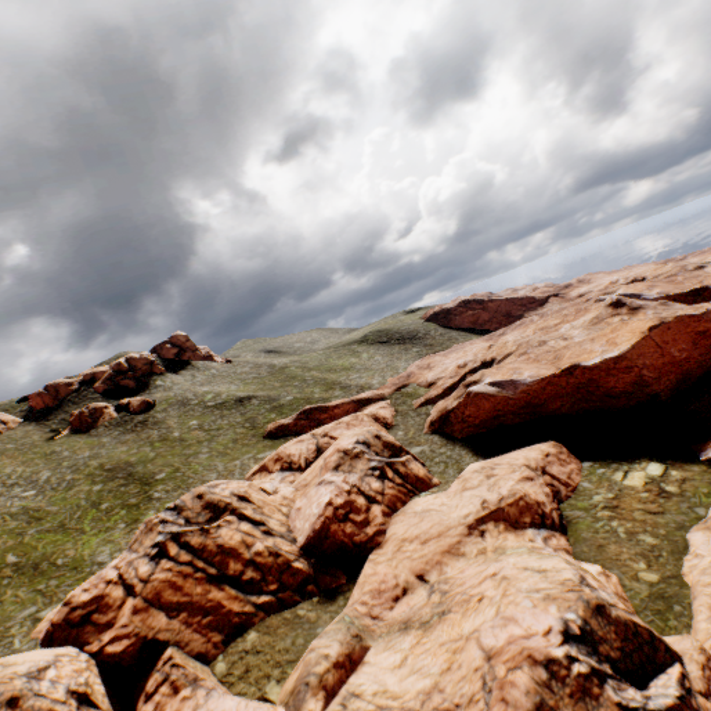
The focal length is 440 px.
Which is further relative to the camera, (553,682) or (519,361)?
(519,361)

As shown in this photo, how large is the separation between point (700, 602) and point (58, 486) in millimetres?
61516

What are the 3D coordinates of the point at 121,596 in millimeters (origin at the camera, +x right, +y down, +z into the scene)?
(-15573, 16155, 29516)

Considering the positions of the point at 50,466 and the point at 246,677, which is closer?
the point at 246,677

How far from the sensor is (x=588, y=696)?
16.7 meters

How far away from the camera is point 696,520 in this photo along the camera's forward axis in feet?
104

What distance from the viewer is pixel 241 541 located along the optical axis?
33.0 m

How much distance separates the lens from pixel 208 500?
3600 centimetres

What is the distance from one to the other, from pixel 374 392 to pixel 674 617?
4358cm

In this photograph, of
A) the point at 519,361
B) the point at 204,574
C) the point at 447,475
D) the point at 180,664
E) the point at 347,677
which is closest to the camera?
the point at 347,677

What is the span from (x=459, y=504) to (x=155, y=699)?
23272 mm

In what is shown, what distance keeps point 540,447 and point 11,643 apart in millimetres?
44346

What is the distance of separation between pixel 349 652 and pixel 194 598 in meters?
11.6

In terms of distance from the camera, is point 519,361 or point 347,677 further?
point 519,361

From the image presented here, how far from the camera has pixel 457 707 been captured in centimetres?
1933

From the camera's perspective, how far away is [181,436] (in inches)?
2461

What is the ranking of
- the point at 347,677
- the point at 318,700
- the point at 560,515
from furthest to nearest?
the point at 560,515 > the point at 347,677 > the point at 318,700

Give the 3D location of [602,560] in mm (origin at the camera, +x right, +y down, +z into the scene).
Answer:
(16800, 14049, 29537)

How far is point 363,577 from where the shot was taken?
31.3 meters

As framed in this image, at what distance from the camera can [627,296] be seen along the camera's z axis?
2753 inches

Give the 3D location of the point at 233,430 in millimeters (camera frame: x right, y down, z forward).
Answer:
(-17191, 10821, 62564)

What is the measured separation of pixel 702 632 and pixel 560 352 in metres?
35.6

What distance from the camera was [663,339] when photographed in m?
45.7
